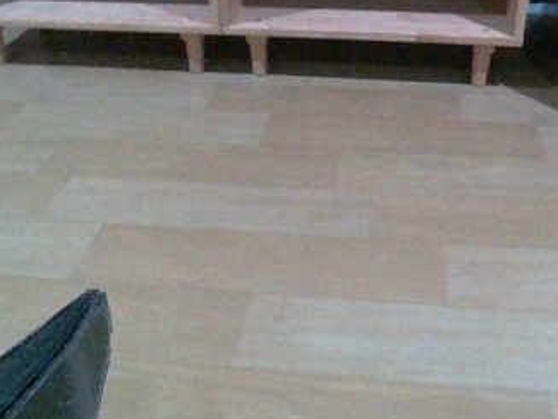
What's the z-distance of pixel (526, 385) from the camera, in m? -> 0.732 metres
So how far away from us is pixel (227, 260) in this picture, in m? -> 0.919 metres
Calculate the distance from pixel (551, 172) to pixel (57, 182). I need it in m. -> 0.770 metres
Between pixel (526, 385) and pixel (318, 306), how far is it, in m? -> 0.255 metres
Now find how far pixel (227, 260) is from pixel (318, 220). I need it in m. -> 0.146 metres
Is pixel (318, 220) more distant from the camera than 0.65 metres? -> Yes
